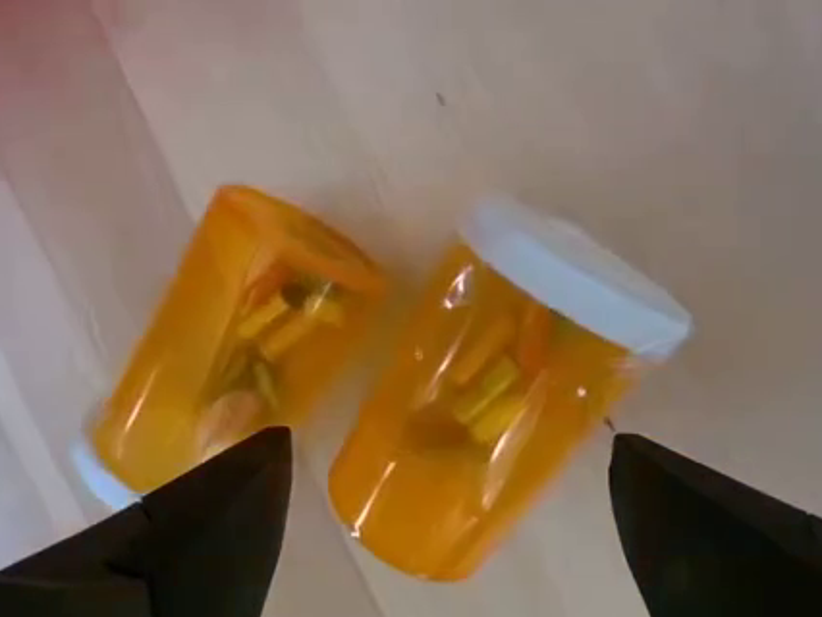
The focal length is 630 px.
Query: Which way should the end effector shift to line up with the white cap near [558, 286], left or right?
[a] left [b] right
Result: b
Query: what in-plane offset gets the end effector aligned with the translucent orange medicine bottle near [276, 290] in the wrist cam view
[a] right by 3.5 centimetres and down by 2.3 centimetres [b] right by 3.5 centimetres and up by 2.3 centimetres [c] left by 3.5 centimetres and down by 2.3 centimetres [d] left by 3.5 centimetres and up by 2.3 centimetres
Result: d
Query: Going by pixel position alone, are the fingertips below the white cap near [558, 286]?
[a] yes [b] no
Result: a
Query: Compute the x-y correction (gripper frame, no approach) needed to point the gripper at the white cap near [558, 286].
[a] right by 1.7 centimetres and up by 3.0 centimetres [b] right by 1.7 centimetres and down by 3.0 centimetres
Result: a
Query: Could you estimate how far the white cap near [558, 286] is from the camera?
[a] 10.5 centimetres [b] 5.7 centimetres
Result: a
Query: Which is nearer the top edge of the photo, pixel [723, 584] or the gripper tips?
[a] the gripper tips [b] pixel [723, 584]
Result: a
